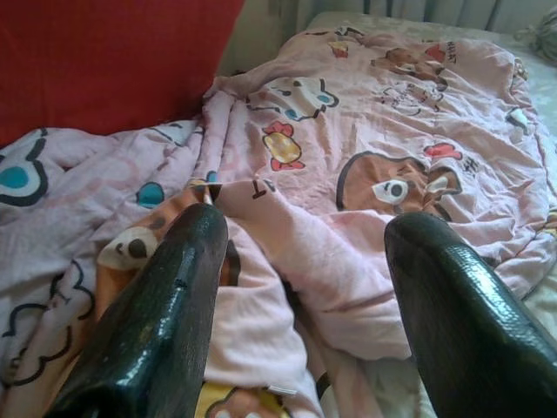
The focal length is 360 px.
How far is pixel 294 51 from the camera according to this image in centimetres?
95.6

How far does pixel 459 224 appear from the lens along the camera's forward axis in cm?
47.7

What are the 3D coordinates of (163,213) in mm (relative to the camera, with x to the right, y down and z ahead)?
(-105, 6, 326)

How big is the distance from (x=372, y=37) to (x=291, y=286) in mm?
940

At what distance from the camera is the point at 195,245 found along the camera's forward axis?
7.8 centimetres

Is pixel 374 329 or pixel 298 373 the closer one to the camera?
pixel 298 373

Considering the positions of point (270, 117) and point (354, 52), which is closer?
point (270, 117)

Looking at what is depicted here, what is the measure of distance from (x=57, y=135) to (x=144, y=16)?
18.0cm

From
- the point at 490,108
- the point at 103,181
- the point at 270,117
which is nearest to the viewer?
the point at 103,181

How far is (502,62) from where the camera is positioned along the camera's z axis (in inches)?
33.43

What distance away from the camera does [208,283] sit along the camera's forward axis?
8.3cm

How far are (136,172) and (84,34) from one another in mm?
155

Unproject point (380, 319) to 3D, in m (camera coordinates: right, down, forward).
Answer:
(0.094, 0.101, 0.313)

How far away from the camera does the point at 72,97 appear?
1.367 feet

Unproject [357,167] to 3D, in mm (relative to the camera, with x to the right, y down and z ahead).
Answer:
(132, -64, 574)

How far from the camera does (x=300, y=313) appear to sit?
1.079 ft

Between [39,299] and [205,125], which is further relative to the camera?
[205,125]

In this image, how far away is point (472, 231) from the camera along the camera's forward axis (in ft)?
1.537

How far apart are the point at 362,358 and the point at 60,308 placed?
28.2 centimetres

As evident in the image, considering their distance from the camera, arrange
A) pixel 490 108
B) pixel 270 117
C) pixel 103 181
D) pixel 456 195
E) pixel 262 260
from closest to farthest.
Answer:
pixel 262 260 → pixel 103 181 → pixel 456 195 → pixel 270 117 → pixel 490 108

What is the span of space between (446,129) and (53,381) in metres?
0.719

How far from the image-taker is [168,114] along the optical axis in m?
0.655

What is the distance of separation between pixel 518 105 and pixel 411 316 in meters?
0.903
